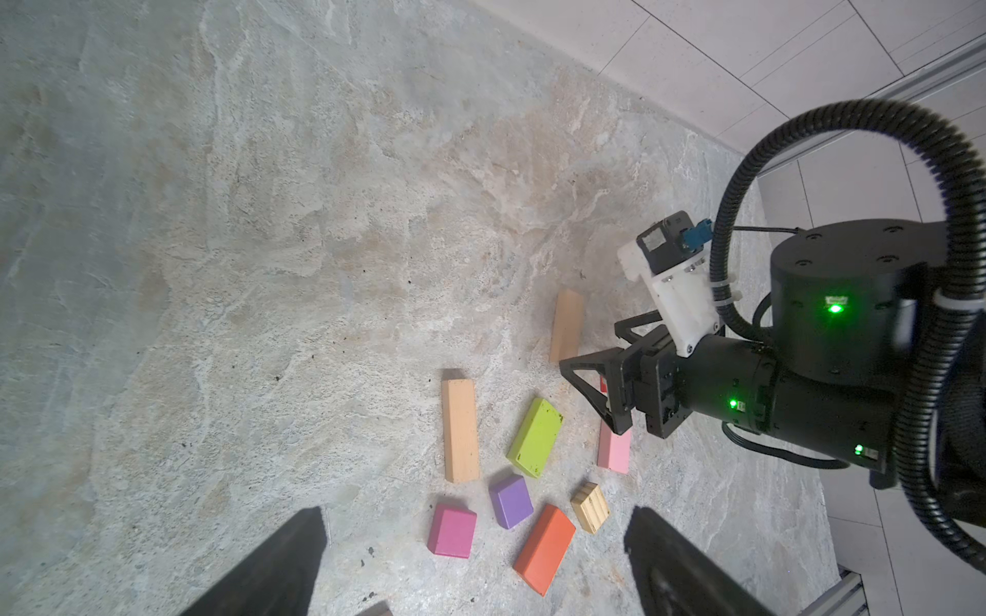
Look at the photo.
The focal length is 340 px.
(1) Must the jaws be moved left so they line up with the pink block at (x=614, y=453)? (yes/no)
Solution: No.
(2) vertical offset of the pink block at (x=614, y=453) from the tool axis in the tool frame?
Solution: Down by 7.0 inches.
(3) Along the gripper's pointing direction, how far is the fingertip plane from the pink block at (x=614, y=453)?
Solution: Approx. 7.8 inches.
